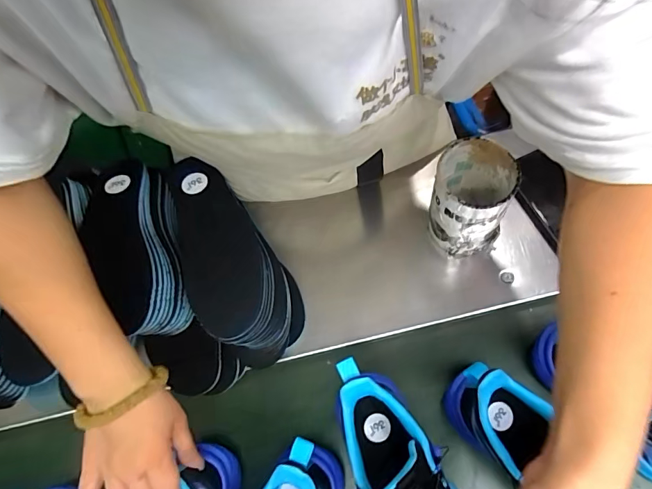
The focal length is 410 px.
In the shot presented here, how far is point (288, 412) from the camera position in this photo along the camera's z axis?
1.532 feet

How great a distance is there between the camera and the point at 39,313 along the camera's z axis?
0.323m

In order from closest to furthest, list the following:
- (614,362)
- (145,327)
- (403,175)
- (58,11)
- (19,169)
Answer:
(614,362) < (58,11) < (19,169) < (145,327) < (403,175)

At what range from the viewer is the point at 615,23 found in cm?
18.4

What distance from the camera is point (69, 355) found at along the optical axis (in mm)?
337

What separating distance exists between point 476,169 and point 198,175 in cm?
30.6

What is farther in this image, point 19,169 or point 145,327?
point 145,327

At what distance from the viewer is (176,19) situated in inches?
8.41

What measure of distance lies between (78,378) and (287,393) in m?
0.209

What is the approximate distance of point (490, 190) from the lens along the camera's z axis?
0.459 m

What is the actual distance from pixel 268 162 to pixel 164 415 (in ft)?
0.762

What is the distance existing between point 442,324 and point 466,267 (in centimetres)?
9.8

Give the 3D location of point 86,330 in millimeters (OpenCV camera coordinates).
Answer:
(-181, 67, 337)

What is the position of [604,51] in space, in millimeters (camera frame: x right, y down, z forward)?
(140, -97, 190)

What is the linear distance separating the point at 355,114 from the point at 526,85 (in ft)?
0.347

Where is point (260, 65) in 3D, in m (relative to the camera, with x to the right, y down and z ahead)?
(-0.034, -0.099, 0.232)

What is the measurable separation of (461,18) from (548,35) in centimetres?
4.6

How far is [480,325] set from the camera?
47.8 cm

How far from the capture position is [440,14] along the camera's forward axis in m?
0.216

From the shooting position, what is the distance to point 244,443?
0.454 meters

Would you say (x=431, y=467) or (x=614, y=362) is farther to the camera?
(x=431, y=467)

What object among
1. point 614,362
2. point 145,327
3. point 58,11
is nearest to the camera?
point 614,362

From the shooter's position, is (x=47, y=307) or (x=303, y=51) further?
(x=47, y=307)
